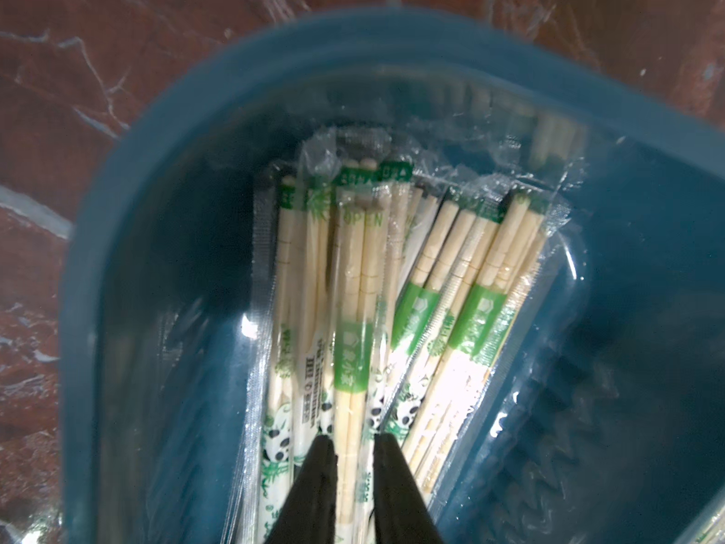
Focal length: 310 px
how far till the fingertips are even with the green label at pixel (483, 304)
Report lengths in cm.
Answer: around 4 cm
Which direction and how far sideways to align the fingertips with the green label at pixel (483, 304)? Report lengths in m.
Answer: right 0.05 m
